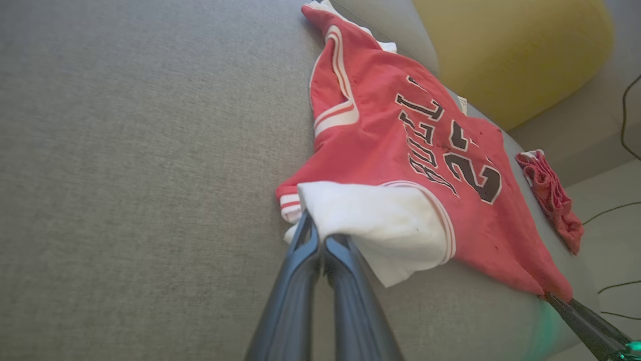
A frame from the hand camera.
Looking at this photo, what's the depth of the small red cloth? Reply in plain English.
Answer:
Roughly 413mm from the viewpoint.
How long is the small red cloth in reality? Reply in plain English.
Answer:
Estimated 199mm.
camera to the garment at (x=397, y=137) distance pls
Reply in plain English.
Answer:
It's roughly 236mm from the lens.
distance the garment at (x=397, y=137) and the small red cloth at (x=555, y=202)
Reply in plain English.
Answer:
Somewhere around 386mm.
